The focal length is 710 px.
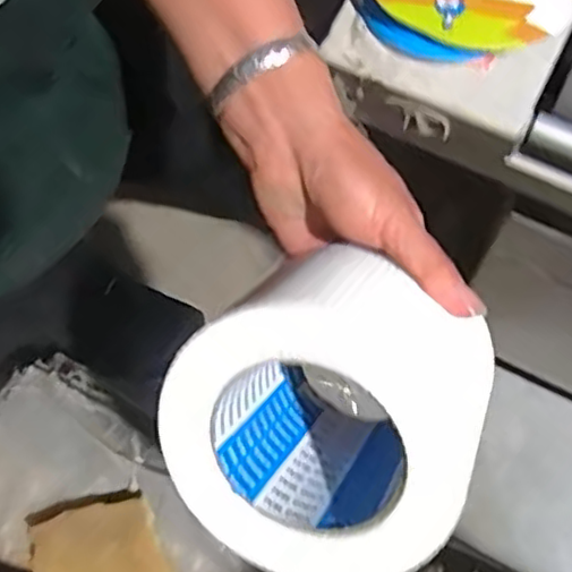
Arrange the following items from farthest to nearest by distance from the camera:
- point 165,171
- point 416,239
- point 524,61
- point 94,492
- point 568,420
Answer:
point 568,420 > point 165,171 > point 94,492 > point 524,61 > point 416,239

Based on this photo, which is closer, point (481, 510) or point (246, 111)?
point (246, 111)

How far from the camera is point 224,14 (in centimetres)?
32.5

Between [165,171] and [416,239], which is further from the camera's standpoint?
[165,171]

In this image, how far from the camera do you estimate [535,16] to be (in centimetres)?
38.8

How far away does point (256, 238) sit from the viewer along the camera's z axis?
1.144 meters

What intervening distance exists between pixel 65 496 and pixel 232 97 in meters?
0.304

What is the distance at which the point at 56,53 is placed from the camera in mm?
291

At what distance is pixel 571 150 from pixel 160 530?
0.355 meters

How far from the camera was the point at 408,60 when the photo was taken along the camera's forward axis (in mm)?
411

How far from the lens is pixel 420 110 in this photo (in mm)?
419

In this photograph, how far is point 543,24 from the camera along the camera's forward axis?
1.279 feet

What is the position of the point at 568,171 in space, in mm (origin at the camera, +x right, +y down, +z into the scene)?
(172, -70, 416)

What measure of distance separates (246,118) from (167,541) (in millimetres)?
295

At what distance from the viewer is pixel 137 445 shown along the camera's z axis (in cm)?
50.2

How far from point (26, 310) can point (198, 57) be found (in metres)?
0.337

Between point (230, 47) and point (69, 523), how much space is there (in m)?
0.314

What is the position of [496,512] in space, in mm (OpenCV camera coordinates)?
(322, 344, 1069)

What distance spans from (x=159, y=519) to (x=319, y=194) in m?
0.272

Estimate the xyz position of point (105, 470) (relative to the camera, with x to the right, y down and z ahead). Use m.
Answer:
(-0.119, 0.123, 0.494)

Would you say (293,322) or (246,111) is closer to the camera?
(293,322)

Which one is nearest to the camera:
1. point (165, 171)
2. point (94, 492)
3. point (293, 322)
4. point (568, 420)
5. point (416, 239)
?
point (293, 322)

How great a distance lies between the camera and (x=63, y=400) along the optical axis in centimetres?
51.5
